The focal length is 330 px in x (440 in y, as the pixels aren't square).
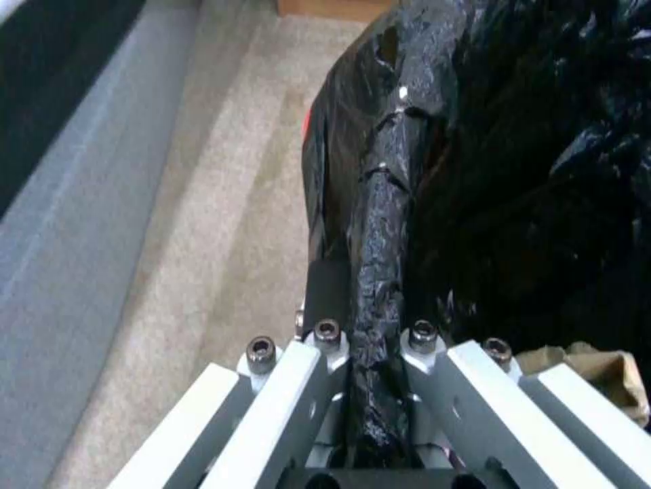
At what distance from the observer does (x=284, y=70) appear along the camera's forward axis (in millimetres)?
718

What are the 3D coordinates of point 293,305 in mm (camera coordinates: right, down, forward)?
(-51, 65, 493)

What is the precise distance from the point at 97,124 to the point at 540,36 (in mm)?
483

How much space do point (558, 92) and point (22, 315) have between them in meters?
0.482

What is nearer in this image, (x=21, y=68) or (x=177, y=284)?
(x=21, y=68)

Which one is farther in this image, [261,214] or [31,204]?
[261,214]

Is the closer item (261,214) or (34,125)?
(34,125)

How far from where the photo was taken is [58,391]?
0.396 meters

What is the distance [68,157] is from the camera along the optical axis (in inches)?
15.35

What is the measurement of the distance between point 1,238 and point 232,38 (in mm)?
575

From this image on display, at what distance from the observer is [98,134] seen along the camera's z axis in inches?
16.88

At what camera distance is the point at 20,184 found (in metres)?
0.348

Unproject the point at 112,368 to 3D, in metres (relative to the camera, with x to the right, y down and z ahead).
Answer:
(-0.303, 0.128, 0.462)

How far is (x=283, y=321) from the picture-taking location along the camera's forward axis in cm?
48.4

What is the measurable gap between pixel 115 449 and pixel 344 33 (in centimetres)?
73.1

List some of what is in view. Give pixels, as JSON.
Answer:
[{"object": "black liner", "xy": [387, 224]}]

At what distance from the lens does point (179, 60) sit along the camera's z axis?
0.665 m

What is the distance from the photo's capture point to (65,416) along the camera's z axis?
0.411 meters
